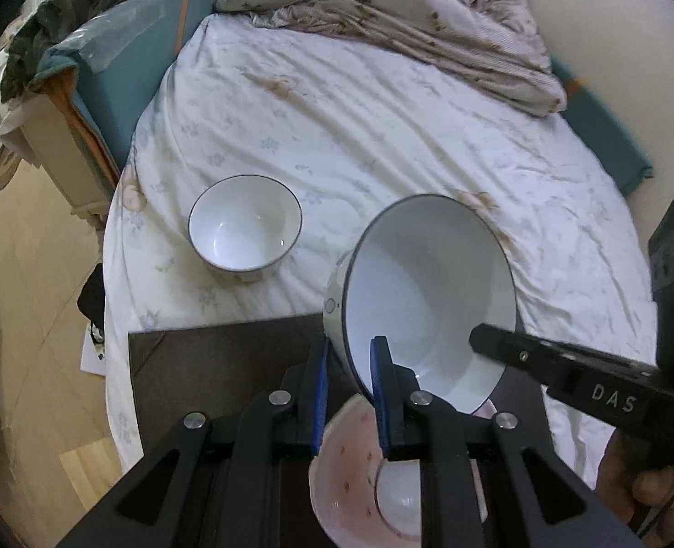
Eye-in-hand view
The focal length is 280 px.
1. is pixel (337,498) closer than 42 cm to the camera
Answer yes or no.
yes
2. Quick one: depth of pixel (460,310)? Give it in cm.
approximately 16.2 cm
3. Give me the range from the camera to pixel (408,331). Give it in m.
approximately 0.161 m
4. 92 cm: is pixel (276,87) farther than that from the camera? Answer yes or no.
no
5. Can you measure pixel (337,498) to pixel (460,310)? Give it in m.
approximately 0.187 m
